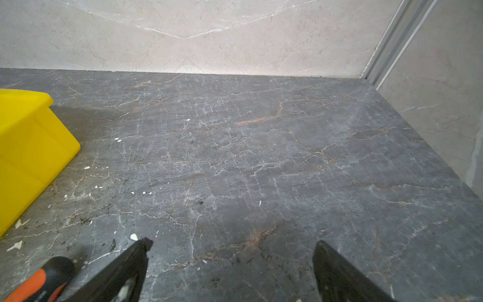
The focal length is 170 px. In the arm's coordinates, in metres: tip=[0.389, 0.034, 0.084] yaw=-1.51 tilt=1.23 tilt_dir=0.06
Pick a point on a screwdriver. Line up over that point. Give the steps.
Screwdriver: pixel (42, 287)
Going straight down, the gripper lands at: (230, 274)
Error right in the image ≈ -0.142 m
Error up in the image ≈ -0.010 m
Image right, in the arm's axes = (cos(yaw), sin(yaw)) = (cos(-1.51), sin(-1.51)) = (0.061, -0.998)
Image up, in the arm's axes = (-sin(yaw), cos(yaw)) = (0.998, 0.061)
Move = error right * image right + error up * image up = -0.142 * (0.061, -0.998) + (-0.010) * (0.998, 0.061) = (-0.019, 0.141) m
New position = tip + move = (0.389, 0.034) + (-0.019, 0.141) = (0.370, 0.175) m
Distance to move = sqrt((-0.019)^2 + 0.141^2) = 0.142 m
Lined up already (within 0.02 m)? 0.142 >= 0.02, so no
